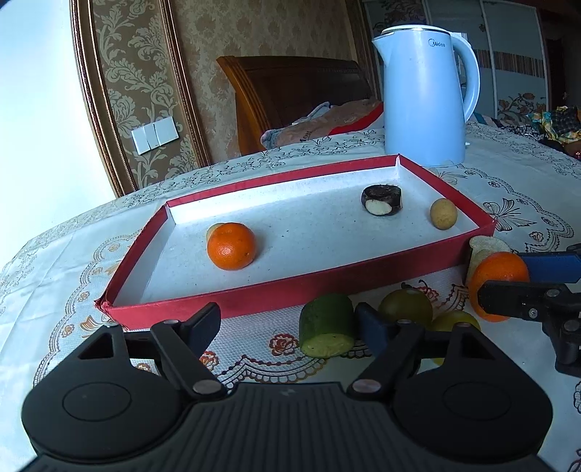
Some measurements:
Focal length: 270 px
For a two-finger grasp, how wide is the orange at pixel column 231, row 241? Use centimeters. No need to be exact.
4
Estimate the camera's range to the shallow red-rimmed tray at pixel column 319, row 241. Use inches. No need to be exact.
10
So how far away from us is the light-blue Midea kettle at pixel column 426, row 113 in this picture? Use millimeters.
342
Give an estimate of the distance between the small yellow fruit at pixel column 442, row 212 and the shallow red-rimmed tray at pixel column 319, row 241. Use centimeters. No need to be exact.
12
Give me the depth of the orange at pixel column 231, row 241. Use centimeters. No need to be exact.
22
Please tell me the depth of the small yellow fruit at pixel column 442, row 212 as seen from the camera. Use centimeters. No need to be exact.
22
